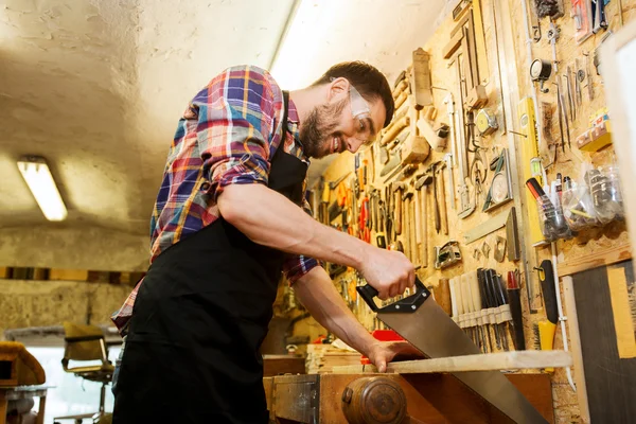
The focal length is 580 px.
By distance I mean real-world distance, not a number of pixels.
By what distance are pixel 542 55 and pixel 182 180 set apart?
1.83 metres

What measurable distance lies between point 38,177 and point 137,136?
1.77m

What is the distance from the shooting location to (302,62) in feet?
13.6

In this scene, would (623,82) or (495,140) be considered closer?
(623,82)

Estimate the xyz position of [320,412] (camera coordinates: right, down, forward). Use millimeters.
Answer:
(9, 687, 1966)

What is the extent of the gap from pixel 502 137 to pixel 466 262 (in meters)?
0.71

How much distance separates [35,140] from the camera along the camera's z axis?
5.74 meters

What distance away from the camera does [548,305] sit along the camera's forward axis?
2414 millimetres

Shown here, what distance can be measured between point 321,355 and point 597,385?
145 centimetres

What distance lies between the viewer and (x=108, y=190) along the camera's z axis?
23.5ft

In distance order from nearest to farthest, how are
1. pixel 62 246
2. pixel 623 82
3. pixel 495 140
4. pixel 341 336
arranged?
pixel 623 82, pixel 341 336, pixel 495 140, pixel 62 246

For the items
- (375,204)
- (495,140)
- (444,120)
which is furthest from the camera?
(375,204)

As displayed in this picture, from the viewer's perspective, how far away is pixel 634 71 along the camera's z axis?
2.23ft

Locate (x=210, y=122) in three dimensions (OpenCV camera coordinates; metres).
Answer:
(-0.29, -0.24, 1.57)

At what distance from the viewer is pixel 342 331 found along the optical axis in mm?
2207

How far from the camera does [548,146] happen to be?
98.0 inches

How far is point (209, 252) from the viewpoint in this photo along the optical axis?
61.6 inches

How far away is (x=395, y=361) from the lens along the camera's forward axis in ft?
6.57

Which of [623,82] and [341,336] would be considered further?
[341,336]

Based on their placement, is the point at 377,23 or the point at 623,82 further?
the point at 377,23

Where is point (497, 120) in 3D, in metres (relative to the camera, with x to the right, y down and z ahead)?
(0.90, -0.46, 2.89)

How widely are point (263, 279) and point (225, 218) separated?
245 mm

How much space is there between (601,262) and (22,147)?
18.4 ft
